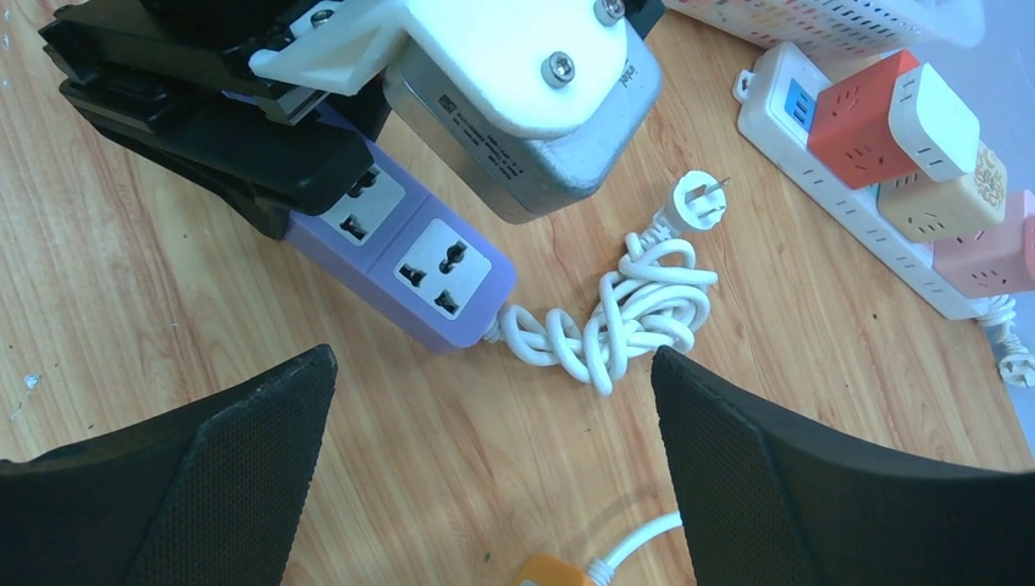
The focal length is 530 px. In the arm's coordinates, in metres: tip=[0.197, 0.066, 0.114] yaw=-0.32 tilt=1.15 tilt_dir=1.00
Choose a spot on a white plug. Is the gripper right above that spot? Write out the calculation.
White plug: at (691, 213)
Going straight down, the gripper lands at: (386, 376)
Error right in the picture ~ 0.154 m
Error up in the picture ~ 0.093 m
Picture right, in the arm's axes = (cos(yaw), sin(yaw)) = (cos(-0.32), sin(-0.32)) = (0.949, -0.315)
Picture up, in the arm's axes = (-sin(yaw), cos(yaw)) = (0.315, 0.949)
Move = error right * picture right + error up * picture up = 0.154 * (0.949, -0.315) + 0.093 * (0.315, 0.949) = (0.175, 0.040) m
Goal = tip + move = (0.197, 0.066) + (0.175, 0.040) = (0.372, 0.106) m
Length of the move = sqrt(0.175**2 + 0.040**2) = 0.180 m
Lined up (within 0.02 m)? 0.180 >= 0.02, so no
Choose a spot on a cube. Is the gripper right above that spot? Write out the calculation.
Cube: at (853, 145)
Going straight down, the gripper lands at: (386, 376)
Error right in the picture ~ 0.296 m
Error up in the picture ~ 0.162 m
Picture right, in the arm's axes = (cos(yaw), sin(yaw)) = (cos(-0.32), sin(-0.32)) = (0.949, -0.315)
Picture up, in the arm's axes = (-sin(yaw), cos(yaw)) = (0.315, 0.949)
Move = error right * picture right + error up * picture up = 0.296 * (0.949, -0.315) + 0.162 * (0.315, 0.949) = (0.332, 0.060) m
Goal = tip + move = (0.197, 0.066) + (0.332, 0.060) = (0.529, 0.126) m
Length of the move = sqrt(0.332**2 + 0.060**2) = 0.337 m
Lined up (within 0.02 m)? 0.337 >= 0.02, so no
